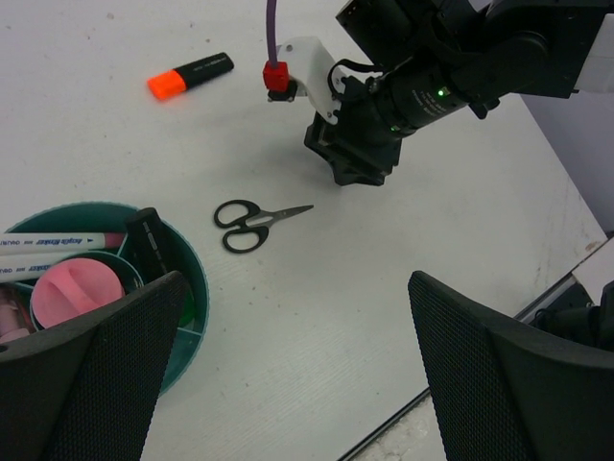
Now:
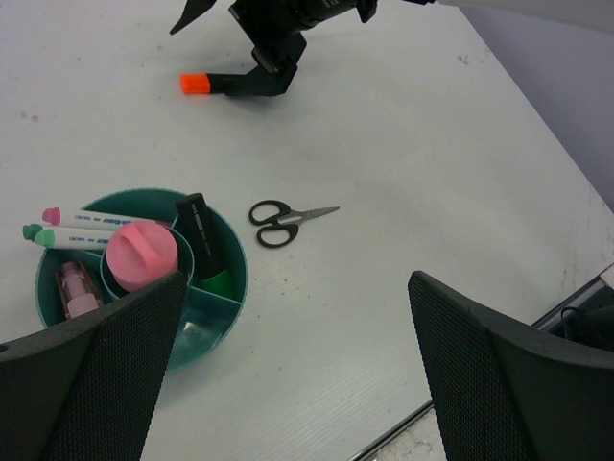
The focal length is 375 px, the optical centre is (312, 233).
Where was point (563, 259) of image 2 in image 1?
[538, 256]
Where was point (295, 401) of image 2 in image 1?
[262, 419]
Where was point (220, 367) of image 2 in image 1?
[182, 387]
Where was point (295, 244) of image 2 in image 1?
[264, 248]
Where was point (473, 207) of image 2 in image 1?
[452, 203]
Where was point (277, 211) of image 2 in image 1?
[246, 212]
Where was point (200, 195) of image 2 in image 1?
[152, 210]
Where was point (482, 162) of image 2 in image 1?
[463, 154]
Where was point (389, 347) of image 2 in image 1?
[362, 355]
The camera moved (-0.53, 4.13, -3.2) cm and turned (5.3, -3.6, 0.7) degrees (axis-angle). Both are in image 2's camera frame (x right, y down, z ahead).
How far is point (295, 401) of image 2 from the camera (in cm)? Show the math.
Match in image 1: (262, 419)
Lens distortion: small
With the camera's turn undone = (262, 419) rotated by (-5.3, 3.6, -0.7) degrees = (286, 464)
Parallax in y = 464 − 401 = 63 px
Pixels from centre = 464 − 233 = 231 px
Depth = (focal length × move down − pixels from centre × move ahead) ÷ parallax = (375 × 4.13 − 231 × (-3.2)) ÷ 63 = (1548.75 − (-739.2)) ÷ 63 = 2287.95 ÷ 63 = 36.3 cm
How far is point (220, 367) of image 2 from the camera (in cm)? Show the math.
Match in image 1: (182, 387)
Lens distortion: small
With the camera's turn undone = (182, 387) rotated by (-5.3, 3.6, -0.7) degrees = (205, 427)
Parallax in y = 427 − 367 = 60 px
Pixels from centre = 427 − 233 = 194 px
Depth = (focal length × move down − pixels from centre × move ahead) ÷ parallax = (375 × 4.13 − 194 × (-3.2)) ÷ 60 = (1548.75 − (-620.8)) ÷ 60 = 2169.55 ÷ 60 = 36.2 cm
